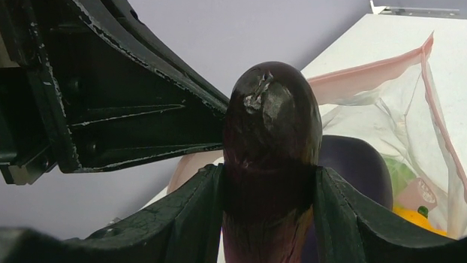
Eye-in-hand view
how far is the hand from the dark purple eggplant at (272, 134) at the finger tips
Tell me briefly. About 1.3 in straight-line.
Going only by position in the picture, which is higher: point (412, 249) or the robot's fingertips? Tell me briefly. In the picture, the robot's fingertips appear higher than point (412, 249).
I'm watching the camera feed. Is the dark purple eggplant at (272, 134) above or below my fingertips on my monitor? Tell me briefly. In the photo, the dark purple eggplant at (272, 134) is above the fingertips.
